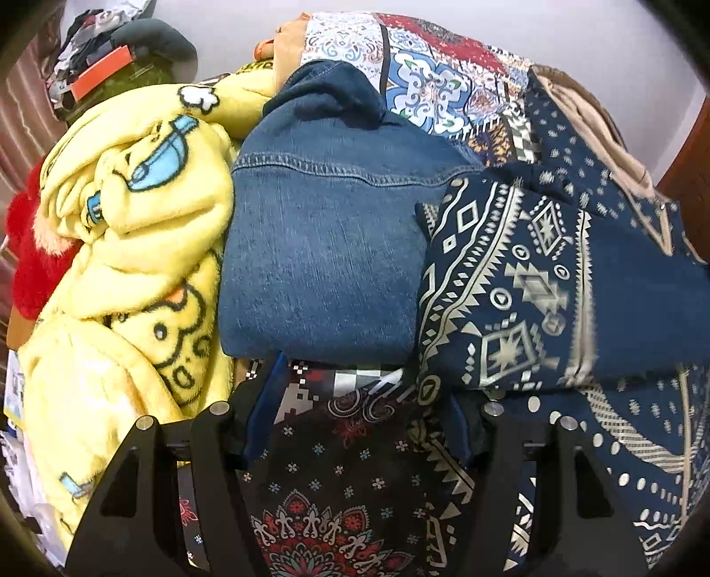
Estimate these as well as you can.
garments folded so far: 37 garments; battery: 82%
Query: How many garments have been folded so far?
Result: 37 garments
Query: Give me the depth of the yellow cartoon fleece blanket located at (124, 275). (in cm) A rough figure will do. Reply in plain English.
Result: 12 centimetres or so.
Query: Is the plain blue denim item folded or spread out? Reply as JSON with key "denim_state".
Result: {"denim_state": "folded"}
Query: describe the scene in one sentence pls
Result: Two black gripper jaws reach toward a pile of fabric items, with a fuzzy yellow cartoon-print piece on the left, blue denim in the middle and navy cloth with white geometric patterns on the right.
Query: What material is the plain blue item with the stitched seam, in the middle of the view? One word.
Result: denim
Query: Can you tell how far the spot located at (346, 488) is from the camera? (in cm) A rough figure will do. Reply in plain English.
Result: 11 centimetres from the camera.
